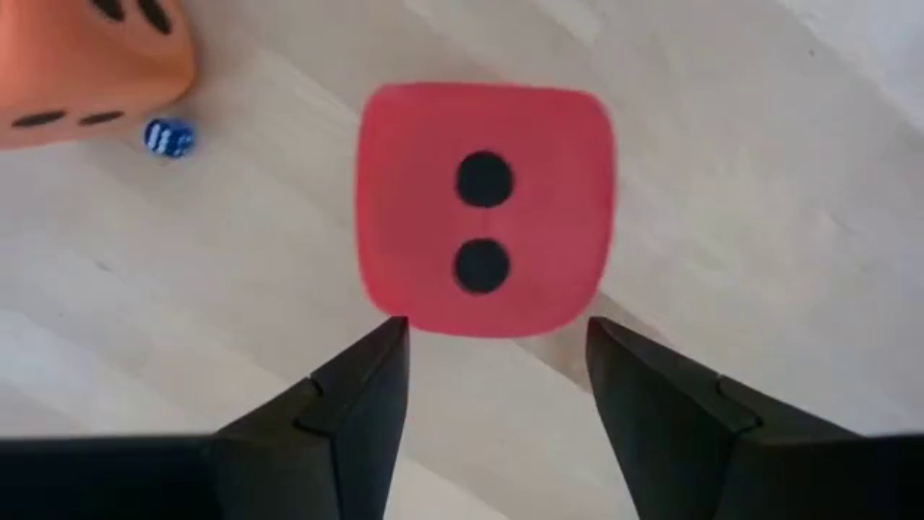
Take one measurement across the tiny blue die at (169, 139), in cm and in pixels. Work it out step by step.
Actual span ≈ 1.7 cm
Edges: (169, 119), (169, 158)
Span in pixels = 158 − 119 = 39 px
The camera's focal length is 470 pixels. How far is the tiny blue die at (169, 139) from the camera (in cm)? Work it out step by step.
Depth = focal length × actual span / span in pixels = 470 × 1.7 / 39 = 20.5 cm
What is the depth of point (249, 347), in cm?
24.5
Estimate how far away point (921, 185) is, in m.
0.213
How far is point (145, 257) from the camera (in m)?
0.232
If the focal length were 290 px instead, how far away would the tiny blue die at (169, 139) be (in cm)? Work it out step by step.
Depth = focal length × actual span / span in pixels = 290 × 1.7 / 39 = 12.6 cm
